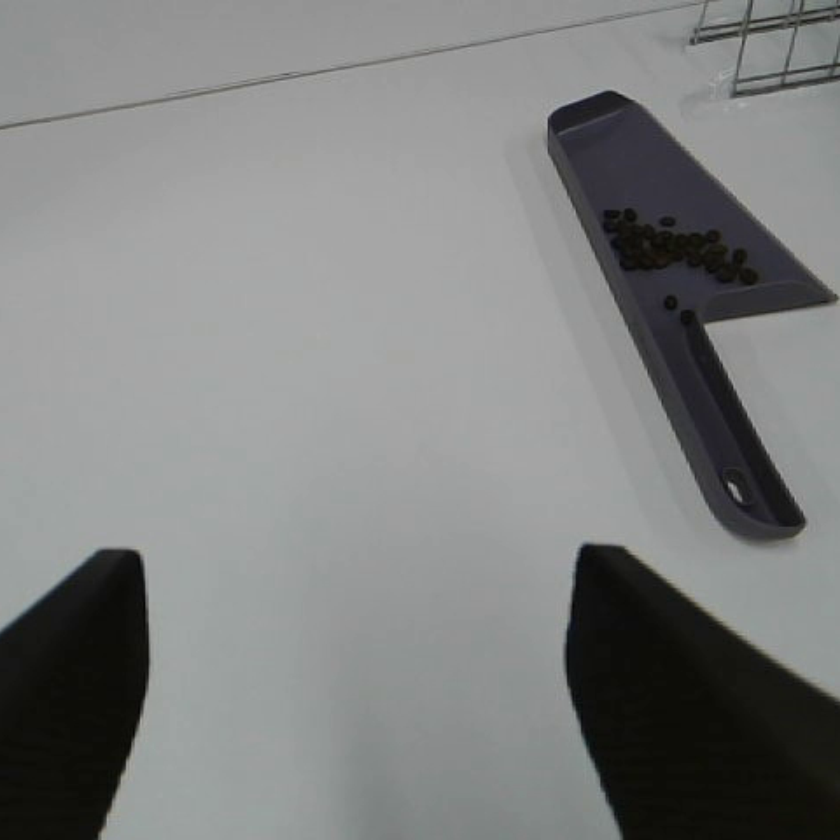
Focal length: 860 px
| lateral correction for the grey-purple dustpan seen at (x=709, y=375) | Right |
